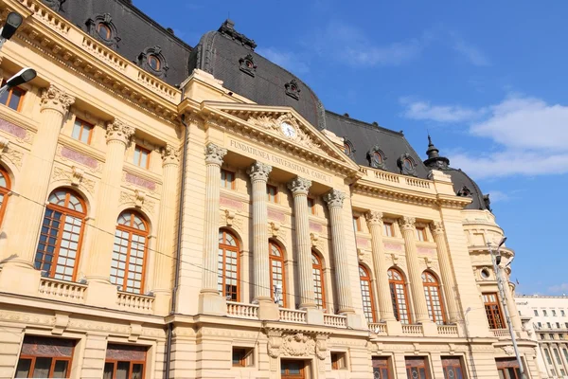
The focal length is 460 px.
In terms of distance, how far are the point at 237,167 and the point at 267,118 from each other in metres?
3.09

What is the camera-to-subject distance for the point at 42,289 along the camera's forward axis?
49.9 feet

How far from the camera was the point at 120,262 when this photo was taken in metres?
18.6

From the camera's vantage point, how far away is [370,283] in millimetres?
28625

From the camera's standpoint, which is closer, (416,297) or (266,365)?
(266,365)

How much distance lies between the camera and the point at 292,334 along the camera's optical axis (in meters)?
20.5

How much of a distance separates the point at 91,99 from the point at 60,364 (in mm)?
10341

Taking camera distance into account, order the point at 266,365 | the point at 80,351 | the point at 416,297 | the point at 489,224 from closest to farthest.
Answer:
1. the point at 80,351
2. the point at 266,365
3. the point at 416,297
4. the point at 489,224

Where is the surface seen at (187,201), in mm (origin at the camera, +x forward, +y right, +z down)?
(20266, -4256, 524)

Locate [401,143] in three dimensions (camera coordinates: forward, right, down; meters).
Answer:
(37.28, 9.60, -3.74)

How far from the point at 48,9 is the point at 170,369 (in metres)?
14.7

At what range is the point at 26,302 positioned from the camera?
14383 millimetres

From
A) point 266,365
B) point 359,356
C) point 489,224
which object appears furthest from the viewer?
point 489,224

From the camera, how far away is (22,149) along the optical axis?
650 inches

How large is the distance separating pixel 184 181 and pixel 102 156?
3.58 m

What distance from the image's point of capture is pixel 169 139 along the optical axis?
2202cm

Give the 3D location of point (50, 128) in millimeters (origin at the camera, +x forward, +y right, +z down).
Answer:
(17188, -8767, -2294)

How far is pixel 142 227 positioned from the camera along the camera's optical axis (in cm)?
2008

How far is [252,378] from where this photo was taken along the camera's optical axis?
18672mm

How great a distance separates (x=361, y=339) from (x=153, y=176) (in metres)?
13.2

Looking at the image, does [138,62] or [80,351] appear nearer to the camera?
[80,351]

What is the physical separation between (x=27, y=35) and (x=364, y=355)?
20.7 metres
